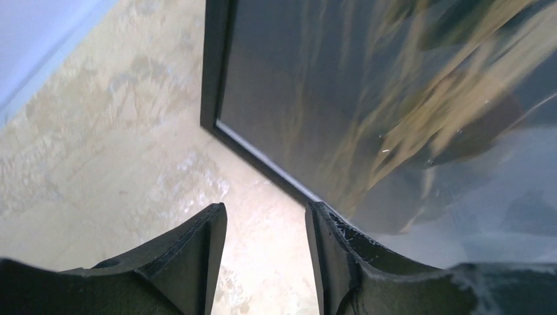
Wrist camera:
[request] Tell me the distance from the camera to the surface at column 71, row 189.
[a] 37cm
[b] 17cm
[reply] a
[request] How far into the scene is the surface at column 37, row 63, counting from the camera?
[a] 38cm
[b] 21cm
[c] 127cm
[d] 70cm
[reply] a
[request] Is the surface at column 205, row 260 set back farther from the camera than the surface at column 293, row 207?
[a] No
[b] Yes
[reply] a
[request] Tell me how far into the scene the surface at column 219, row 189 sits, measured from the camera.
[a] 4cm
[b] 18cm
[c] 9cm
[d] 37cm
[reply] d
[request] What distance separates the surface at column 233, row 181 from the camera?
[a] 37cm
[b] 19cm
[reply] a
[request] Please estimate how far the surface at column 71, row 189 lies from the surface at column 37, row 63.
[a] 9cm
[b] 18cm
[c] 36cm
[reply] b
